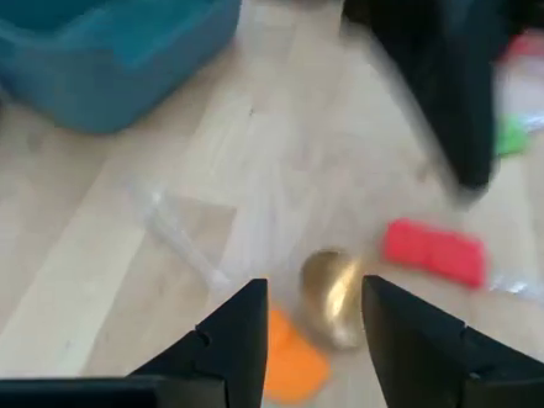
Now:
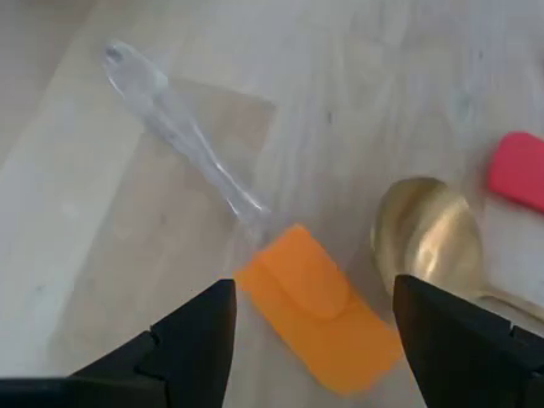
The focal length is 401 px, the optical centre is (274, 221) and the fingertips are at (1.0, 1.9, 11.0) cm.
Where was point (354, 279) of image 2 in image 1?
[291, 321]
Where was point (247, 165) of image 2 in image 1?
[216, 252]
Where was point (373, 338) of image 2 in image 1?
[307, 362]
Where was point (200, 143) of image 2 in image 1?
[184, 239]
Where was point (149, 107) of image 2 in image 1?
[150, 217]
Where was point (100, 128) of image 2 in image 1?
[115, 232]
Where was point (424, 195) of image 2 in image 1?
[343, 264]
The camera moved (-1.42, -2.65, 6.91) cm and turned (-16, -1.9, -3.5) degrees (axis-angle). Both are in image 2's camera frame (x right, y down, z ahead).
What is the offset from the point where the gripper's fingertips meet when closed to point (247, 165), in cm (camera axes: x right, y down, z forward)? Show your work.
Match in image 1: (216, 252)
Lens distortion: small
With the camera's turn undone = (216, 252) rotated by (16, 1.9, 3.5) degrees = (230, 136)
Parallax in y = 136 − 165 = -29 px
Pixels from centre = 136 − 221 = -85 px
Depth = (focal length × move down − pixels from centre × move ahead) ÷ parallax = (401 × (-2.65) − (-85) × 6.91) ÷ (-29) = (-1062.65 − (-587.35)) ÷ (-29) = -475.3 ÷ (-29) = 16.4 cm
Right of the camera = (x − centre x) × depth ÷ focal length = (247 − 274) × 16.4 ÷ 401 = -1.1 cm
Down from the camera = (y − centre y) × depth ÷ focal length = (165 − 221) × 16.4 ÷ 401 = -2.3 cm
Offset = (right, down, depth) − fingertips = (-1.1, -2.3, 16.4) − (1.0, 1.9, 11.0) = (-2.1, -4.2, 5.4) cm
Would closing now pinch that exact spot? no
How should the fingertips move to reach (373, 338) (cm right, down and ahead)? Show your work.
Match in image 1: (307, 362)
Lens distortion: small
With the camera's turn undone = (307, 362) rotated by (16, 1.9, 3.5) degrees = (313, 247)
Parallax in y = 247 − 338 = -91 px
Pixels from centre = 247 − 221 = 26 px
Depth = (focal length × move down − pixels from centre × move ahead) ÷ parallax = (401 × (-2.65) − 26 × 6.91) ÷ (-91) = (-1062.65 − 179.66) ÷ (-91) = -1242.31 ÷ (-91) = 13.7 cm
Right of the camera = (x − centre x) × depth ÷ focal length = (373 − 274) × 13.7 ÷ 401 = 3.4 cm
Down from the camera = (y − centre y) × depth ÷ focal length = (338 − 221) × 13.7 ÷ 401 = 4.0 cm
Offset = (right, down, depth) − fingertips = (3.4, 4.0, 13.7) − (1.0, 1.9, 11.0) = (2.4, 2.1, 2.7) cm
Would closing now pinch that exact spot? no
